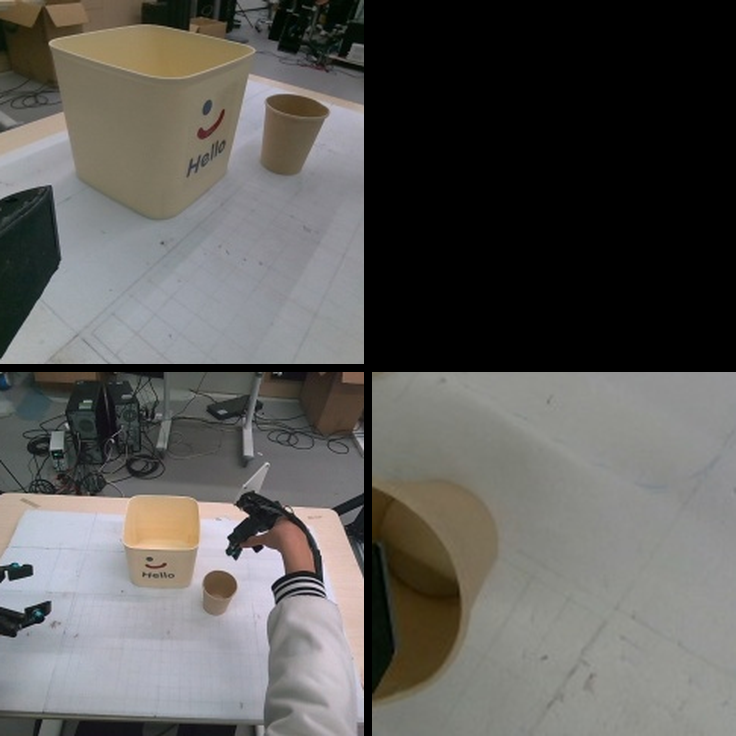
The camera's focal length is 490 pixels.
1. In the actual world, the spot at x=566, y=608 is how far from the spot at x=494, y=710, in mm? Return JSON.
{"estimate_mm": 64}
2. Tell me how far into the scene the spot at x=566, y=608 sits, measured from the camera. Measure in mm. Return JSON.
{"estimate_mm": 225}
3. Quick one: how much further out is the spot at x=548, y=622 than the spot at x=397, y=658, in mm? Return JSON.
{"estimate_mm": 46}
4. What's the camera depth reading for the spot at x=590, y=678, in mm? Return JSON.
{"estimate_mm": 232}
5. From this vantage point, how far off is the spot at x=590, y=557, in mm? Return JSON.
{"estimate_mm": 218}
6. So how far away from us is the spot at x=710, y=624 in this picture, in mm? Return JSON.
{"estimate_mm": 219}
